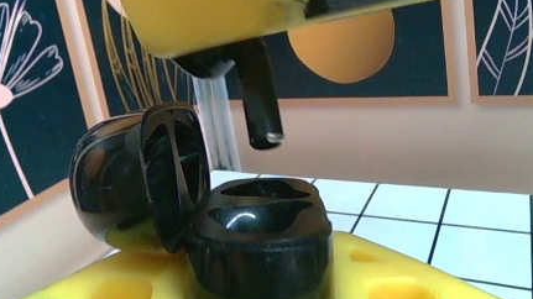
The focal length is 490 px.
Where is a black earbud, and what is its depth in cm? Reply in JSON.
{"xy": [118, 177], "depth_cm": 6.6}
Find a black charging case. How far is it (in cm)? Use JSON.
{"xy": [260, 242], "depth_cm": 6.2}
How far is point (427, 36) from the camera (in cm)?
71.4
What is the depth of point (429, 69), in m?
0.72
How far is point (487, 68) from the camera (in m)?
0.69
